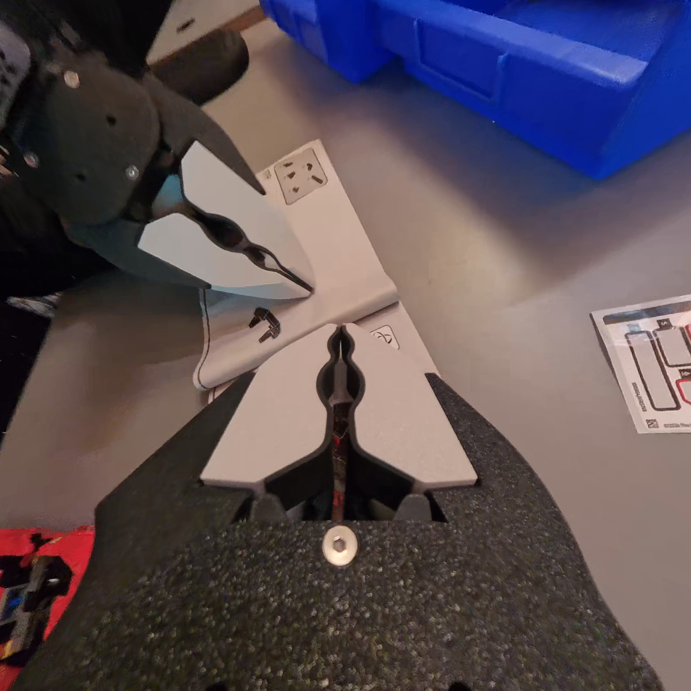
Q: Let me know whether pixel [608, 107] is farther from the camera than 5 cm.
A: Yep.
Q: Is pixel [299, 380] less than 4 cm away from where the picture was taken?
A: Nope.
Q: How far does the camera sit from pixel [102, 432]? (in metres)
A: About 0.198 m.
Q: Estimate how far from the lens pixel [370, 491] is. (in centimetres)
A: About 7.4 cm.
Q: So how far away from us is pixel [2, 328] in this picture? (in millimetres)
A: About 249 mm.
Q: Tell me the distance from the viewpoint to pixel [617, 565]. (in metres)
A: About 0.099 m.
